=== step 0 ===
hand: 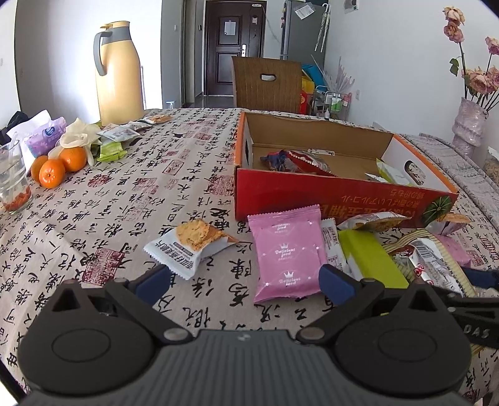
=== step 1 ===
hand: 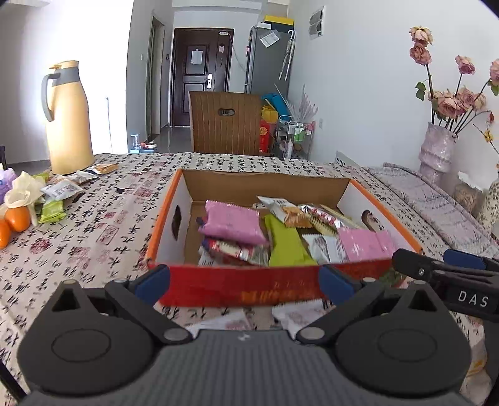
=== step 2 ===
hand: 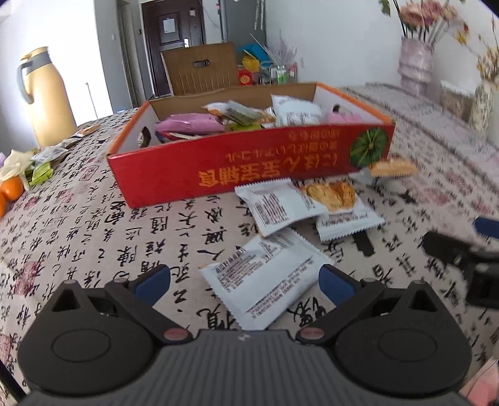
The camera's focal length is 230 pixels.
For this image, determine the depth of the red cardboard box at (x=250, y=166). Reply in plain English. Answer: The red cardboard box at (x=250, y=166) sits about 23.2 cm away.
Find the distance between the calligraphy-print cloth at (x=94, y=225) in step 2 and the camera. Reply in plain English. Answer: Its depth is about 22.5 cm.
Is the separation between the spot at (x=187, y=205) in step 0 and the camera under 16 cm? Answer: Nope
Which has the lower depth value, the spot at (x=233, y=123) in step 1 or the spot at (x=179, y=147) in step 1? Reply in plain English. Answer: The spot at (x=233, y=123) in step 1 is closer.
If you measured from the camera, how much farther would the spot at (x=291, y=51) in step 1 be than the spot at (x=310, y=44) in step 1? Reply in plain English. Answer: About 54.1 cm.
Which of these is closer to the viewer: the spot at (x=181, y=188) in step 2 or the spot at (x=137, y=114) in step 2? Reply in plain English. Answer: Looks like the spot at (x=181, y=188) in step 2.
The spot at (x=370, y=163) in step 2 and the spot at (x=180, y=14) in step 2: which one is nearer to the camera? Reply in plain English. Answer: The spot at (x=370, y=163) in step 2 is nearer.
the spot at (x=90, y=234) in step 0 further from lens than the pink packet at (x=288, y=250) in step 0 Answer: Yep
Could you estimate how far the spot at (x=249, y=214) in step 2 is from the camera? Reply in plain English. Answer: Roughly 22.4 cm.
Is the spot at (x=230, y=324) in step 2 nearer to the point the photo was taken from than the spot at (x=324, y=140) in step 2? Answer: Yep
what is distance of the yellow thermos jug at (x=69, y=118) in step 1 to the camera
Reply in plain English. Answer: Estimated at 43.8 cm.
